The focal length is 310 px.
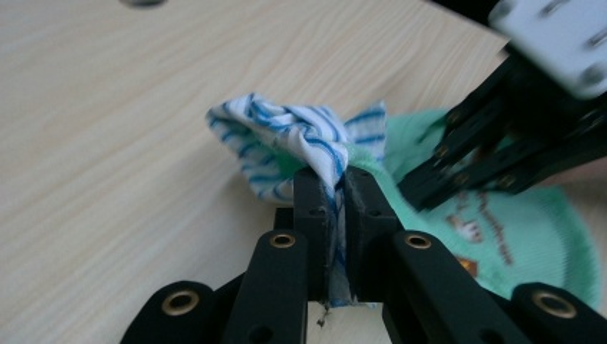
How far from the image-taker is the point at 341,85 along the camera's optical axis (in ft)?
0.93

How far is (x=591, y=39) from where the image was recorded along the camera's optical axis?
0.12m

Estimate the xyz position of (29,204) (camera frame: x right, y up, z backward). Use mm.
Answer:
(-166, -19, -186)

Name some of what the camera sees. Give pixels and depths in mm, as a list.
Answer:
- blue-and-white striped cloth (301, 141): 104 mm

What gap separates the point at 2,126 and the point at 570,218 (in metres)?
0.41

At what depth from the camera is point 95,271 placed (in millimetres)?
171

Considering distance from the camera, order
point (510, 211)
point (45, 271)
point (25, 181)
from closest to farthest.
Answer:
point (45, 271)
point (25, 181)
point (510, 211)

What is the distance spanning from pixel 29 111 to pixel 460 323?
29.2 cm

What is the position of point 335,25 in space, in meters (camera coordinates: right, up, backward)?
(0.035, 0.160, -0.338)

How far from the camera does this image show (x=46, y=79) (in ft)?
0.79

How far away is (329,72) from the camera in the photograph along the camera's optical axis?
11.53 inches

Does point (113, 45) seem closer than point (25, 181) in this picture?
No

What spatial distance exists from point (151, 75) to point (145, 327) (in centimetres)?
25.5

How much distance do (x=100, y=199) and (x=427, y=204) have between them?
8.04 inches

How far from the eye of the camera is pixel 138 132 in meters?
0.23

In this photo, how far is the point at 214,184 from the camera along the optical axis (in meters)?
0.21

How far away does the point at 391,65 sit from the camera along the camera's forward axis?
312 millimetres

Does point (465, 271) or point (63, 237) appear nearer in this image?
point (465, 271)
